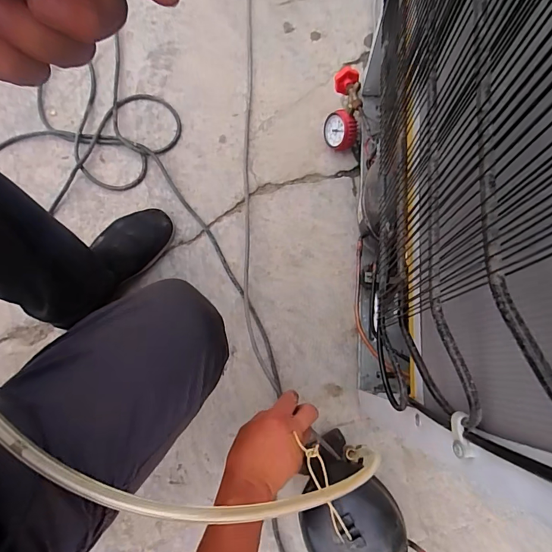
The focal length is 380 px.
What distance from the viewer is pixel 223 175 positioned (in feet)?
2.42

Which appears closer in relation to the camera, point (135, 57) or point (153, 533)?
point (153, 533)

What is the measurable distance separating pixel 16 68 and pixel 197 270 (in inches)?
19.72

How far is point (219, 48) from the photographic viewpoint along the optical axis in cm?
81.4

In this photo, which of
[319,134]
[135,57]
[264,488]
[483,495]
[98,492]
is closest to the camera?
[98,492]

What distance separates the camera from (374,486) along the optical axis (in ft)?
1.55

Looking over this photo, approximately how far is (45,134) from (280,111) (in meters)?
0.47

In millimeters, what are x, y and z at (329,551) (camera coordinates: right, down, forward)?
(64, 333, 444)

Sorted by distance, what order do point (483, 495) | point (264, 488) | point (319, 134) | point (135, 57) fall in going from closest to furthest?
1. point (264, 488)
2. point (483, 495)
3. point (319, 134)
4. point (135, 57)

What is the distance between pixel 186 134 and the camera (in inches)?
30.14

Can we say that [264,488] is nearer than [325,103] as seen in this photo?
Yes

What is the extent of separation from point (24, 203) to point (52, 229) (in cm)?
5.5

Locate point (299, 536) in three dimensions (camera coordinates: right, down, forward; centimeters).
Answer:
(3.7, 41.2, 58.2)

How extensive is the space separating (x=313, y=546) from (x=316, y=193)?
0.56 metres

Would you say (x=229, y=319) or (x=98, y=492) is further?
(x=229, y=319)

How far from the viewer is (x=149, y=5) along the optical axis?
2.711ft

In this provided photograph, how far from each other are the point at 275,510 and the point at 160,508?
6.3 centimetres

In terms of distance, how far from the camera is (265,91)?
776 mm

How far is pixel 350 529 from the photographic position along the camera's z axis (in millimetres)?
429

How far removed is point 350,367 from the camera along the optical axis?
0.64m

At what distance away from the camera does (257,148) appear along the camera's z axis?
2.479 feet

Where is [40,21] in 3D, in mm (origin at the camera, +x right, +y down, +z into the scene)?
(-114, -123, 192)

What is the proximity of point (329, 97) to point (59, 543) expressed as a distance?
2.618ft
